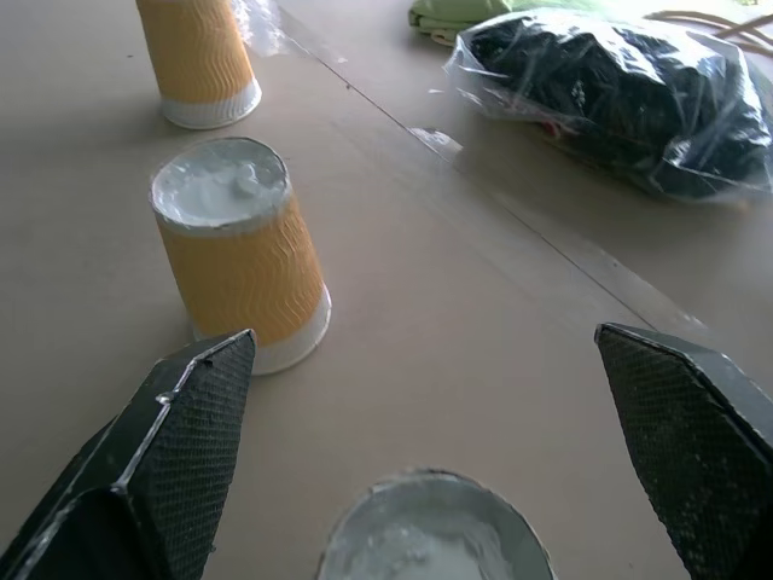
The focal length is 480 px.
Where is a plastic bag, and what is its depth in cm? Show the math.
Position in the image: (654, 102)
Edges: (600, 166), (635, 24)
Size in the image = √((635 − 600)² + (166 − 24)²) = 146 px
Real size ≈ 8.6 cm
Depth = focal length × real size ÷ size in the image = 480 × 8.6 ÷ 146 = 28.3 cm
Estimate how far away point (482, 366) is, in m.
0.224
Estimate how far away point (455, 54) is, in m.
0.292
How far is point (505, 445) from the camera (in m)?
0.199
